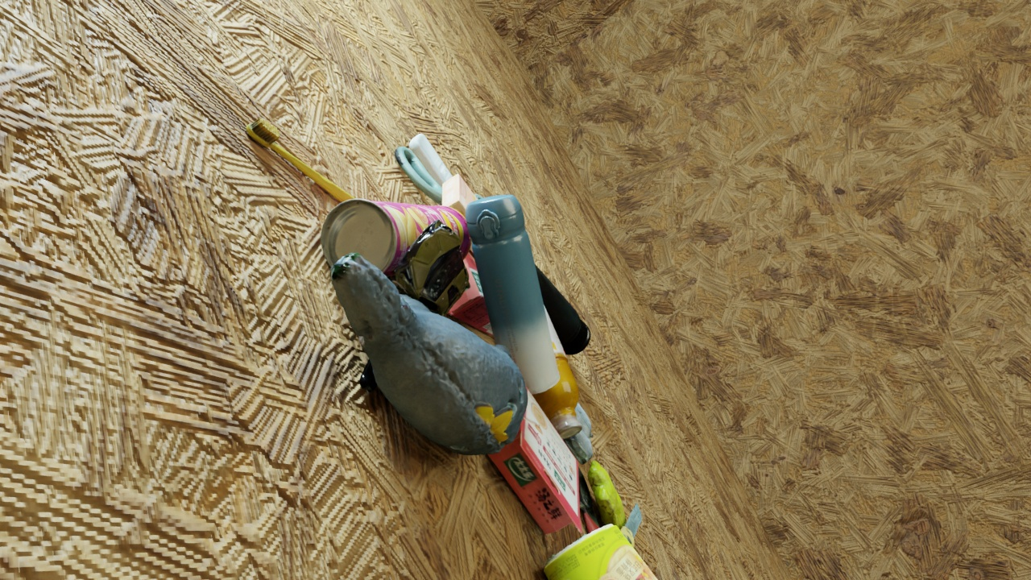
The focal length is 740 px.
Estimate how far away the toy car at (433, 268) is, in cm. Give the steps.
Opposite edges: (451, 228), (402, 293)
Real size across the line of sight ~ 7.3 cm
Apparent size = sqrt((451 - 402)**2 + (293 - 228)**2) = 81 px
Depth = focal length * real size / apparent size = 740 * 7.3 / 81 = 66.7 cm
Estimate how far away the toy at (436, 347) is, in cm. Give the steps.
Opposite edges: (331, 276), (527, 403)
Real size across the line of sight ~ 19.4 cm
Apparent size = sqrt((527 - 331)**2 + (403 - 276)**2) = 234 px
Depth = focal length * real size / apparent size = 740 * 19.4 / 234 = 61.4 cm
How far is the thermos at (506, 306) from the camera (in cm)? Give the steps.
Opposite edges: (489, 196), (540, 393)
Real size across the line of sight ~ 22.1 cm
Apparent size = sqrt((540 - 489)**2 + (393 - 196)**2) = 203 px
Depth = focal length * real size / apparent size = 740 * 22.1 / 203 = 80.6 cm
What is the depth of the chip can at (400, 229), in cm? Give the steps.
Opposite edges: (321, 232), (470, 244)
Real size across the line of sight ~ 14.3 cm
Apparent size = sqrt((470 - 321)**2 + (244 - 232)**2) = 149 px
Depth = focal length * real size / apparent size = 740 * 14.3 / 149 = 71.0 cm
